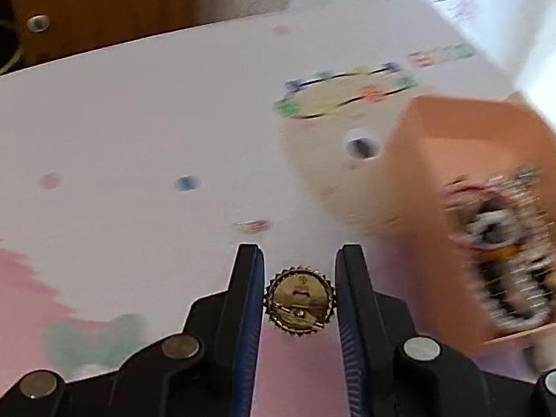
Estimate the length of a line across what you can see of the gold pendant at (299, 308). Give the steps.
Physical size ≈ 1.9 cm
Edges: (299, 267), (299, 335)
Size in the image = 335 − 267 = 68 px
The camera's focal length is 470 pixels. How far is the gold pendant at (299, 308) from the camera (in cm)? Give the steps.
Depth = focal length × physical size / size in the image = 470 × 1.9 / 68 = 13.1 cm
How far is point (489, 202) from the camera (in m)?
0.284
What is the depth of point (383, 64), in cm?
40.7
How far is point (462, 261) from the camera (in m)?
0.234
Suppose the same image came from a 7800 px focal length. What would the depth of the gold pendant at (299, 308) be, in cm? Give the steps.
Depth = focal length × physical size / size in the image = 7800 × 1.9 / 68 = 217.9 cm
